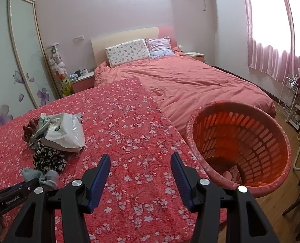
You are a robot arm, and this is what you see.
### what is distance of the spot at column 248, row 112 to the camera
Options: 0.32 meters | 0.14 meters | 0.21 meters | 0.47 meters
0.32 meters

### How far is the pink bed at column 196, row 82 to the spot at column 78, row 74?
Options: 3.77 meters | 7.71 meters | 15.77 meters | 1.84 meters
1.84 meters

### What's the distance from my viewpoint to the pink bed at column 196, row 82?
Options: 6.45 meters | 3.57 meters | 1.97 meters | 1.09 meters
1.09 meters

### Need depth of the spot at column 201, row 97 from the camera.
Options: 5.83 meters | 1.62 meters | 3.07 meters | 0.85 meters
0.85 meters

